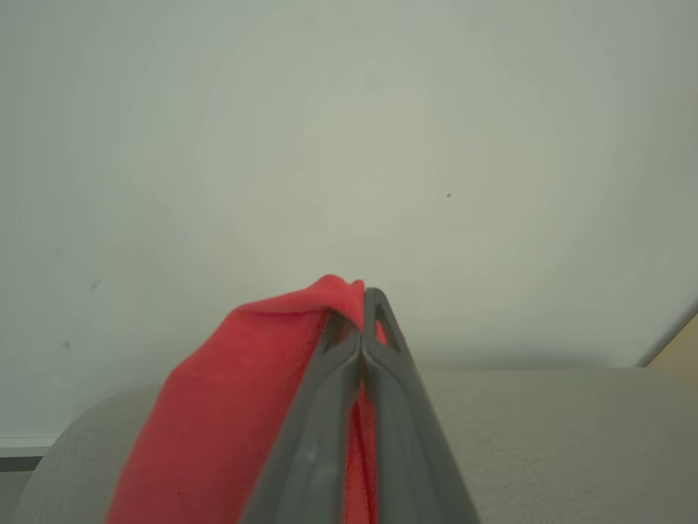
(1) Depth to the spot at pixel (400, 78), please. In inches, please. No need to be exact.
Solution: ~14 inches
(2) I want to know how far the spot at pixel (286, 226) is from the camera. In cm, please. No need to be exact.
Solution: ~41 centimetres
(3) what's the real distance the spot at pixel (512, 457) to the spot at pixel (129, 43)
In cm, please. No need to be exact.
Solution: ~51 centimetres
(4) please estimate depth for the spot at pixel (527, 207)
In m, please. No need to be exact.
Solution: ~0.45 metres
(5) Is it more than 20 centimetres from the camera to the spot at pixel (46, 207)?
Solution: yep
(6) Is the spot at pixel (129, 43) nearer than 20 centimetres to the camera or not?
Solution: nope
